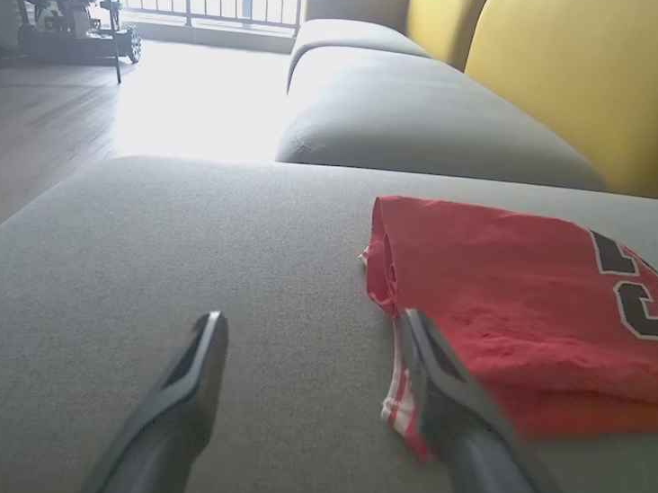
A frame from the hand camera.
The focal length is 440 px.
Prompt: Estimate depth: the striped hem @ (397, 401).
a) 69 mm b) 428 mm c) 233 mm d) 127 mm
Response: c

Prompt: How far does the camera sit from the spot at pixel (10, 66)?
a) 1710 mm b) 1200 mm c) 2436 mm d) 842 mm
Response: c

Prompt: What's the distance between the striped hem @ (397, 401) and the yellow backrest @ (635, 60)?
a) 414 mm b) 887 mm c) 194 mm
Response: b

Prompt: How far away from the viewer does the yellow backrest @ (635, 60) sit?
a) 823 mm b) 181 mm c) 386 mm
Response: a

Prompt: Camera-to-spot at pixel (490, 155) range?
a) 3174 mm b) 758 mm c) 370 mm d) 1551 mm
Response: b

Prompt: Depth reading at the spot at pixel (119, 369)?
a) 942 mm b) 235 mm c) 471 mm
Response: b

